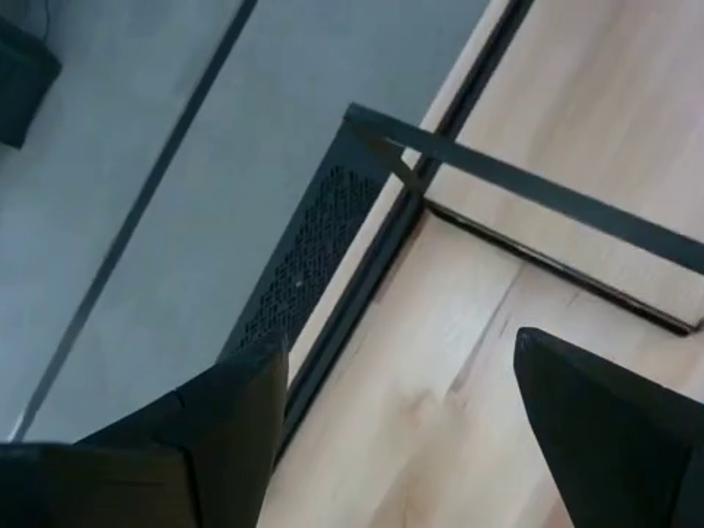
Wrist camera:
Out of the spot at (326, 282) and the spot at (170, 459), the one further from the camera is the spot at (326, 282).
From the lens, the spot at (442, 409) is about 37.3 centimetres away.
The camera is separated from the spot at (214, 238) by 163.2 centimetres.
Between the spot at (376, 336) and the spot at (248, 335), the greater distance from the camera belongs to the spot at (248, 335).
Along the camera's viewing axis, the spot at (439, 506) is 36.0 centimetres out.
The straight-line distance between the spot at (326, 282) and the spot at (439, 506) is 43.0 centimetres.
